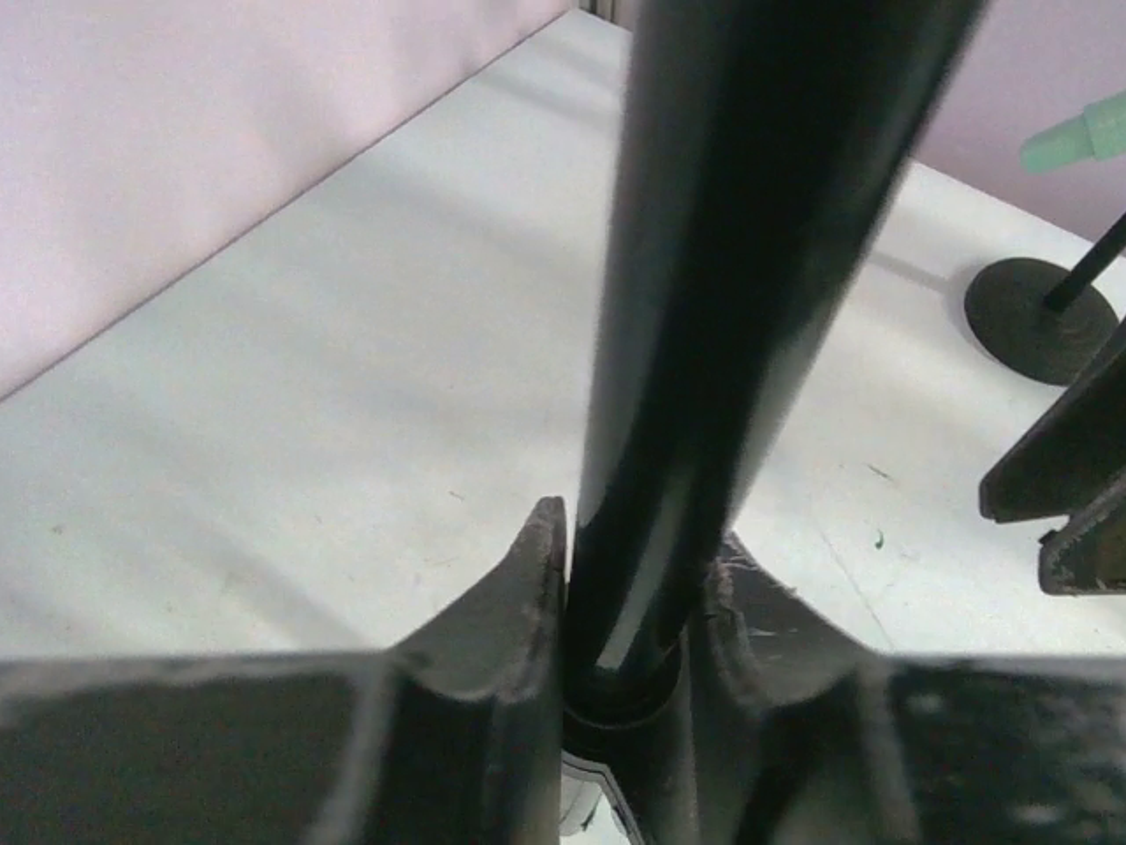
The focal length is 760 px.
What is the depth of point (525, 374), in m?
0.465
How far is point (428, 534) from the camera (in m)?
0.399
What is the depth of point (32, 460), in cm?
38.8
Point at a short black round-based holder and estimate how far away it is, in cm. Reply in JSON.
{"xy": [1044, 338], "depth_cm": 52.7}
